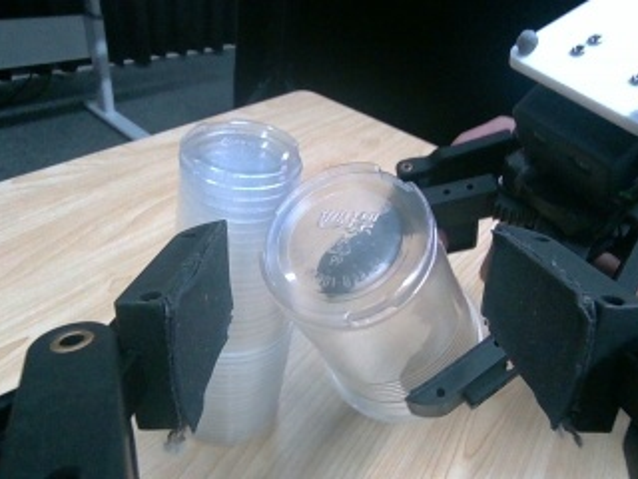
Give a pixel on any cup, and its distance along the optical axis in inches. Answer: 365,290, 4.4 inches
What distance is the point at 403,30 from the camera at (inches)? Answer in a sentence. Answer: The depth is 45.1 inches.
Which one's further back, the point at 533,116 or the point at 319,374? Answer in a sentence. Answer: The point at 319,374, it's more distant.
